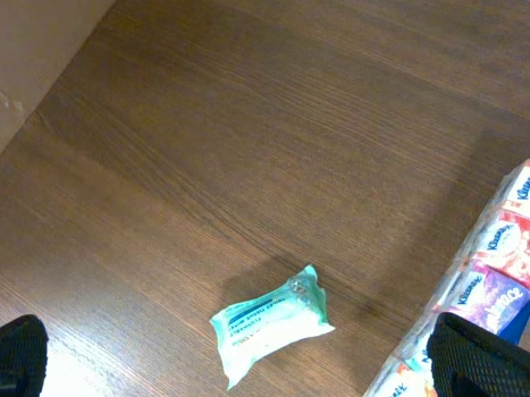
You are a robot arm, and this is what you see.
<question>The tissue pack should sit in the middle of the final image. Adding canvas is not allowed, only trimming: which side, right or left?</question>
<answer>left</answer>
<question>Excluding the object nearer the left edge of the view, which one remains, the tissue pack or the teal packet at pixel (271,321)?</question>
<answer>the tissue pack</answer>
